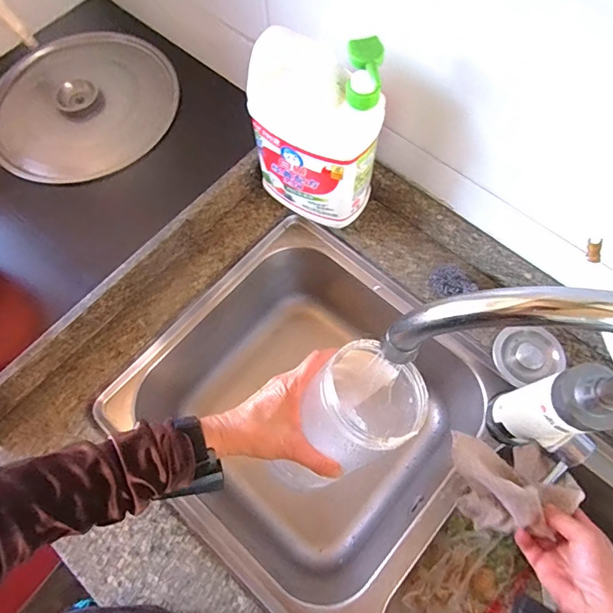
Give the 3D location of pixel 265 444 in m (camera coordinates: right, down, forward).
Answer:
(-0.037, 0.126, 0.403)

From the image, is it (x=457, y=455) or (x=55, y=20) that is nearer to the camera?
(x=457, y=455)

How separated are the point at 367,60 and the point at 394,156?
18.8 centimetres

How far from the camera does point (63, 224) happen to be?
63.3cm

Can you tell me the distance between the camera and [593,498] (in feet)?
2.24

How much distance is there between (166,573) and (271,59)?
559mm

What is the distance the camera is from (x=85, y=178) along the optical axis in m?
0.65

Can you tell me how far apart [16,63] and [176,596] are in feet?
2.65

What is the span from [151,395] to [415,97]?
0.51 metres

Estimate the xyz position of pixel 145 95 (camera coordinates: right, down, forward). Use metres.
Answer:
(-0.253, -0.332, 0.700)

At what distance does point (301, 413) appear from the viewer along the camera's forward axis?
419mm

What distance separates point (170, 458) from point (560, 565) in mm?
380

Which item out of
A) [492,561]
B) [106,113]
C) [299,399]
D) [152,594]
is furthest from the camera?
[106,113]

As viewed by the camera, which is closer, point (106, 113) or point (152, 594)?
point (152, 594)

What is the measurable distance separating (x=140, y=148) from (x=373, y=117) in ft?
1.24

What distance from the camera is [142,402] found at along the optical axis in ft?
2.00

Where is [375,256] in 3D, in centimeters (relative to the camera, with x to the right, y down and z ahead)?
(9.6, -6.9, 61.5)

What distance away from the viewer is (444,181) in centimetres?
54.9

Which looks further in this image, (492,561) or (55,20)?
(55,20)

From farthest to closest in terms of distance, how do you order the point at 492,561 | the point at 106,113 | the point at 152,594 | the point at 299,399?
the point at 106,113, the point at 492,561, the point at 152,594, the point at 299,399

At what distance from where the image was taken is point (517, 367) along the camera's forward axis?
0.55m

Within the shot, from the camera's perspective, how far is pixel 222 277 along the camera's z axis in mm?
618

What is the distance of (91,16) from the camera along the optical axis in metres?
0.78
